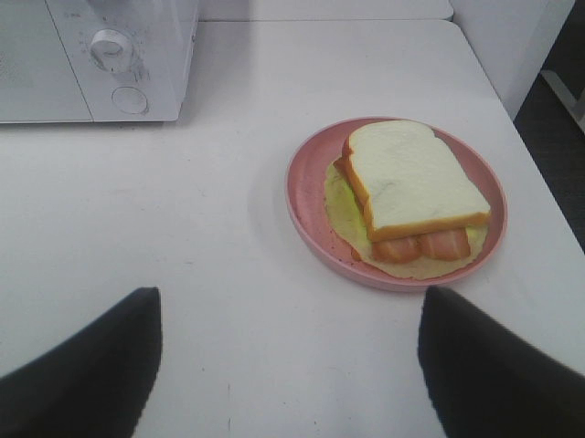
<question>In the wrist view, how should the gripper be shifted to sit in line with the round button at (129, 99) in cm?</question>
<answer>left by 16.4 cm, then up by 0.1 cm</answer>
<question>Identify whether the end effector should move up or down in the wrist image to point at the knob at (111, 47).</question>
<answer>up</answer>
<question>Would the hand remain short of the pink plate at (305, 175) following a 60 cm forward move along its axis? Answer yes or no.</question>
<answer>no</answer>
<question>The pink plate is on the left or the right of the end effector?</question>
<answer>right</answer>
